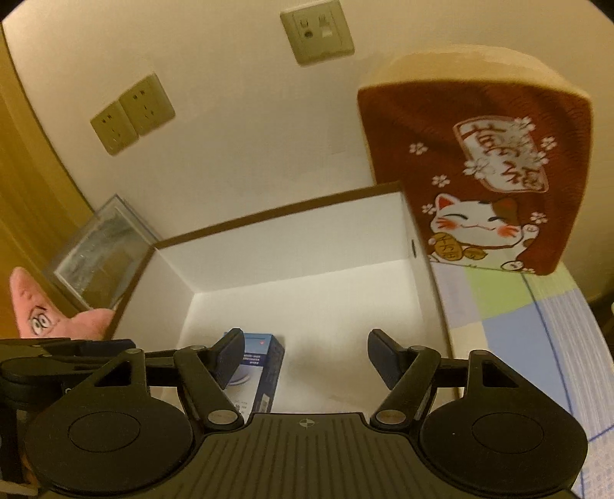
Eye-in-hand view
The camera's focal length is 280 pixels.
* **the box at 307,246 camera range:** 0.352 m
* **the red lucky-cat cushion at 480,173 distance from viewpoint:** 0.230 m
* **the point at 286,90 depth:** 0.369 m
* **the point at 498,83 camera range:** 0.156 m
